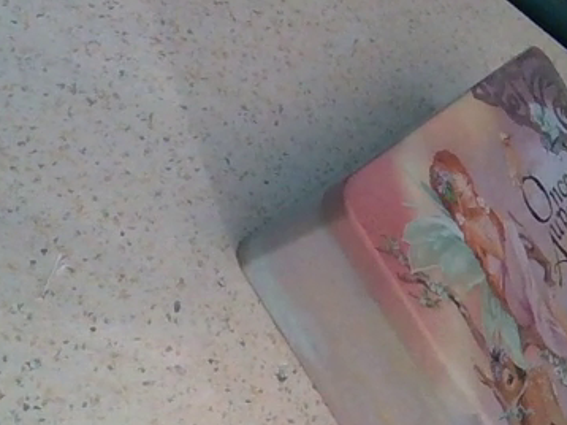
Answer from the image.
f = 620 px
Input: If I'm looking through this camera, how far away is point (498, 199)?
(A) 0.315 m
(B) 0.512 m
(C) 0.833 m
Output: (A) 0.315 m
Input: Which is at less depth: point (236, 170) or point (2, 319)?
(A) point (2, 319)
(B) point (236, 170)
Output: (A) point (2, 319)
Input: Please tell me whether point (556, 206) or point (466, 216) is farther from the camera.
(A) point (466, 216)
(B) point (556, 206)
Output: (B) point (556, 206)
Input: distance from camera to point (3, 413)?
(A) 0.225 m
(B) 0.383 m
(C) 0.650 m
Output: (A) 0.225 m
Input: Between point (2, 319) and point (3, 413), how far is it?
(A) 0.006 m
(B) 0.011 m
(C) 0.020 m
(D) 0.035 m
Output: (D) 0.035 m
